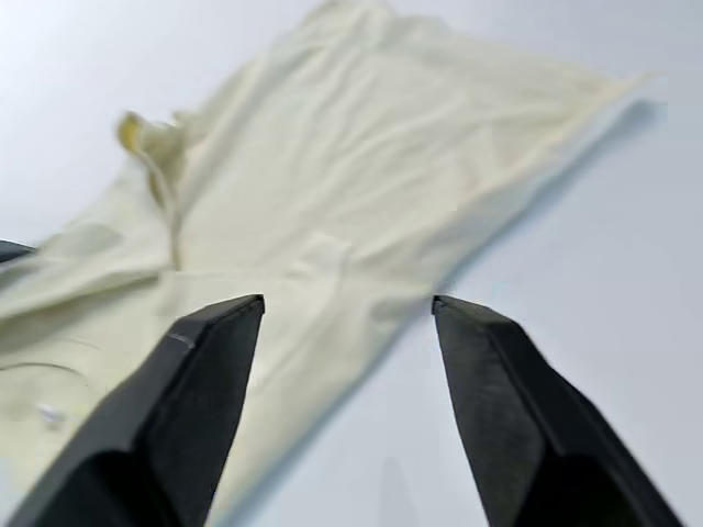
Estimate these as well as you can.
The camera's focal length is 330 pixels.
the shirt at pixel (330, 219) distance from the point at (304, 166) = 5.6 centimetres
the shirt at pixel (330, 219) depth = 22.1 centimetres
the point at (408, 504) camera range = 15.0 centimetres
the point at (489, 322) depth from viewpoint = 7.2 centimetres
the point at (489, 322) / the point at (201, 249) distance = 20.7 centimetres
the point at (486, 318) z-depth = 7.4 centimetres
